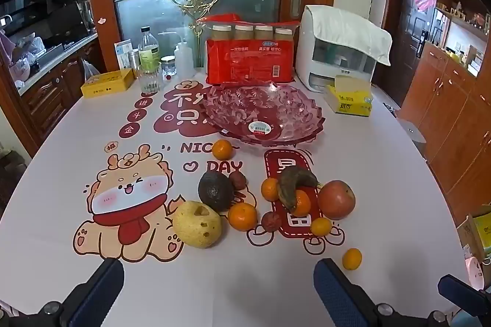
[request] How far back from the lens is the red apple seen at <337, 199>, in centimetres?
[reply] 33.4 cm.
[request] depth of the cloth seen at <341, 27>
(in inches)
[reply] 17.4 in.
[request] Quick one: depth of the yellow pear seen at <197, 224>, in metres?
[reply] 0.304 m.
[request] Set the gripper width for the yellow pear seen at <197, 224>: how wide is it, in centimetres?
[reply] 7.5 cm.
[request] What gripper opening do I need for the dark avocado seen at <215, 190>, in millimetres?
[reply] 62 mm.
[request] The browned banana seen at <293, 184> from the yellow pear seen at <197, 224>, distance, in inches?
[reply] 6.4 in.
